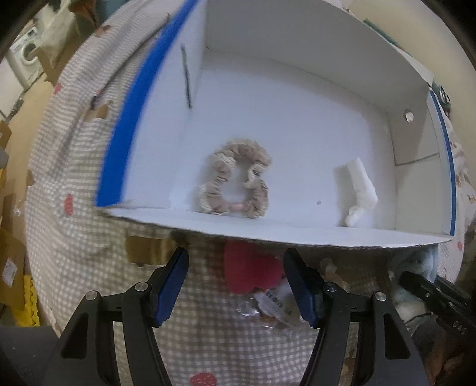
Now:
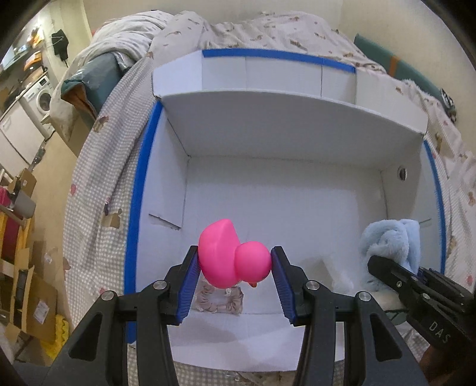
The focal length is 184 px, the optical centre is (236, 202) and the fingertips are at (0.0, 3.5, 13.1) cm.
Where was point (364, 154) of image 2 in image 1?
[377, 87]
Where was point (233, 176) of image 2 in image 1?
[252, 73]
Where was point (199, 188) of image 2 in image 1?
[215, 77]
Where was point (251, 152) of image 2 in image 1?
[274, 56]
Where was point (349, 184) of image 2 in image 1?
[360, 111]
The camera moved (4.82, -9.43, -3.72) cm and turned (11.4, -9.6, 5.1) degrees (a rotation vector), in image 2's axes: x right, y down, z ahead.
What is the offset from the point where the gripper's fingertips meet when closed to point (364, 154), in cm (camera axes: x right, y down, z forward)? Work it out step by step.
Match in image 1: (377, 87)
Lens distortion: too large to triangulate
Depth by eye: about 21.0 cm
Right of the camera: about 18.4 cm
Down from the camera: about -6.8 cm
Offset = (right, down, depth) - fingertips = (18.4, -6.8, 21.0) - (0.0, 3.5, 13.1) = (18.4, -10.3, 7.9) cm
Between the fingers? no
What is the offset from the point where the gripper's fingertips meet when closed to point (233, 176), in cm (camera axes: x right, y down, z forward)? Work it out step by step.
Match in image 1: (252, 73)
Lens distortion: too large to triangulate
Depth by eye: about 25.0 cm
Right of the camera = (x - centre x) * depth / focal length = (233 - 236) * 25.0 / 184 = -0.4 cm
Down from the camera = (y - centre y) * depth / focal length = (176 - 202) * 25.0 / 184 = -3.5 cm
Offset = (right, down, depth) - fingertips = (-0.4, -3.5, 25.0) - (0.0, 3.5, 13.1) = (-0.4, -7.0, 11.9) cm
Between the fingers? no
